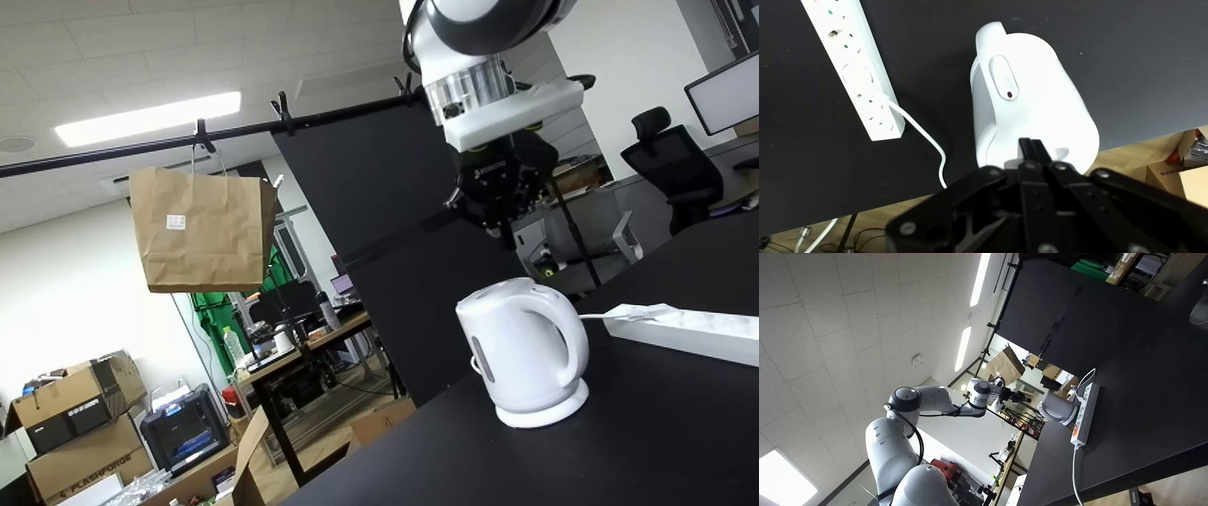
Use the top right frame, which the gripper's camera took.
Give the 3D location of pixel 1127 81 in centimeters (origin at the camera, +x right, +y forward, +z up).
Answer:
(22.7, 41.0, 7.4)

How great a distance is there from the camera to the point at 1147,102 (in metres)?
0.437

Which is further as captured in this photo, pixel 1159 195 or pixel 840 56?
pixel 840 56

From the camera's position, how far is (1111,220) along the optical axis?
84mm

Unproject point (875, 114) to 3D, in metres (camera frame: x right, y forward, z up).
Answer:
(-0.163, 0.385, 0.020)

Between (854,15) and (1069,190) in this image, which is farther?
(854,15)

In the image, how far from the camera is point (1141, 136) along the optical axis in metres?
0.485

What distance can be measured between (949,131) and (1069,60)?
0.748 ft

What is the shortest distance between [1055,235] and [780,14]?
16.41 inches

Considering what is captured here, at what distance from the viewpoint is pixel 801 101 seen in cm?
40.5

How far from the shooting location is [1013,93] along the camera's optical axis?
8.58 inches

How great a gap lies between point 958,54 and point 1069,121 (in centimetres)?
21.2

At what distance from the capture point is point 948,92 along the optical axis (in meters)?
0.407

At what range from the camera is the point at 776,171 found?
492mm

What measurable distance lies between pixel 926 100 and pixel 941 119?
44 millimetres

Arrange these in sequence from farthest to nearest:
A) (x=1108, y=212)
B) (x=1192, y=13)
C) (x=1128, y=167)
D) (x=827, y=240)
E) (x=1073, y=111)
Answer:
(x=827, y=240) > (x=1128, y=167) > (x=1192, y=13) > (x=1073, y=111) > (x=1108, y=212)

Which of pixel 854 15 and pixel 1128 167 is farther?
pixel 1128 167

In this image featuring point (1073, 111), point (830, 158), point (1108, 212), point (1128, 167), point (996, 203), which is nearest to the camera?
point (1108, 212)

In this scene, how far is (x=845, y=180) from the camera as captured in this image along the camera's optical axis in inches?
20.35

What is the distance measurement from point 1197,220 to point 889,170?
1.618ft

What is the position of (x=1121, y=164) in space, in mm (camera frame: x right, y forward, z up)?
(835, 1575, -224)

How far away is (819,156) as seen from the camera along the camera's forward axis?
47.5cm

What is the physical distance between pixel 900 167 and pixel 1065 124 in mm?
378
